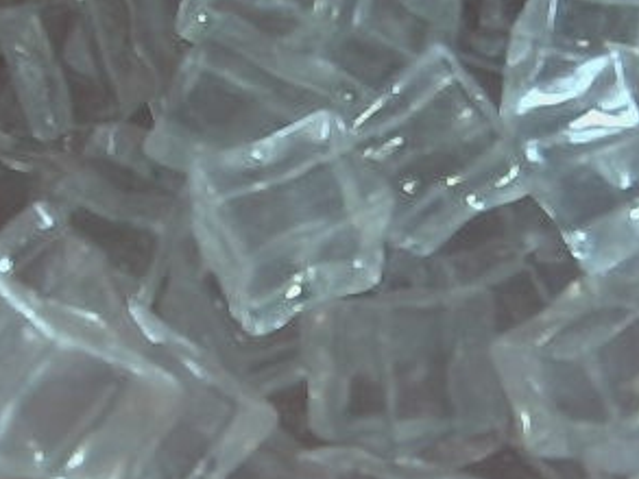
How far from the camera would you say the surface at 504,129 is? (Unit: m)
Roughly 0.177 meters from the viewpoint.
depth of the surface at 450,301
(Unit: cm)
Estimated at 16.1 centimeters.
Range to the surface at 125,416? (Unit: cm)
Close to 12.8 centimeters.
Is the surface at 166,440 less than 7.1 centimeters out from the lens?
no
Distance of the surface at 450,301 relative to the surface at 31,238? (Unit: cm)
I'd say 6.5 centimeters.
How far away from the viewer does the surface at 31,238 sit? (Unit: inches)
5.8 inches or so.
